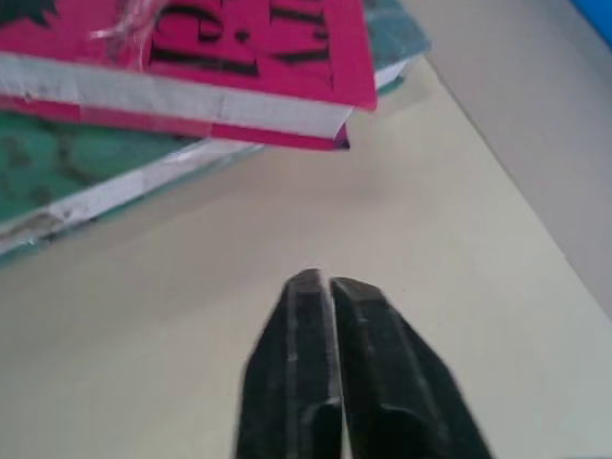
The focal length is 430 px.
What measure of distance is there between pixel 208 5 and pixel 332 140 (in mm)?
77

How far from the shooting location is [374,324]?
0.239ft

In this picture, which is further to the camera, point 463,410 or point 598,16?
point 598,16

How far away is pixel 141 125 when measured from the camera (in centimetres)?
17.9

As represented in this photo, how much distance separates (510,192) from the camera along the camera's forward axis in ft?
0.959

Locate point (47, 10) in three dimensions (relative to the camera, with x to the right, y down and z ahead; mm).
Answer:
(-91, -77, 148)

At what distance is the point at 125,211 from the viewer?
0.197 m

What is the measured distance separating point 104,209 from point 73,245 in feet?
0.069

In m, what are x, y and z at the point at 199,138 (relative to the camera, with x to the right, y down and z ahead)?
(-0.048, -0.041, 0.191)

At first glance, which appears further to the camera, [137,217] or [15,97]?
[137,217]

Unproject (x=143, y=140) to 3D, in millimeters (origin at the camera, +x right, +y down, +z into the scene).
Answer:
(-70, -39, 184)

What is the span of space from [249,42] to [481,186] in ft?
0.601

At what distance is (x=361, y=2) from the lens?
0.683 ft

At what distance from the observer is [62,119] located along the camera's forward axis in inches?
6.73

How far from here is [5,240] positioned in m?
0.164

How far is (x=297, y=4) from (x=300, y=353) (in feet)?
0.567

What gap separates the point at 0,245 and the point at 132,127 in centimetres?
7.1

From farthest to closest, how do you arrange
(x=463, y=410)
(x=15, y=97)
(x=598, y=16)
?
(x=598, y=16) > (x=15, y=97) > (x=463, y=410)

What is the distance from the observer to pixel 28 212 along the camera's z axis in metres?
0.160

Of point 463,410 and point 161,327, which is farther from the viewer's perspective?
point 161,327

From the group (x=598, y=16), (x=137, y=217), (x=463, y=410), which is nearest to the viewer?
(x=463, y=410)

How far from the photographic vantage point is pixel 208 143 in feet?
0.645
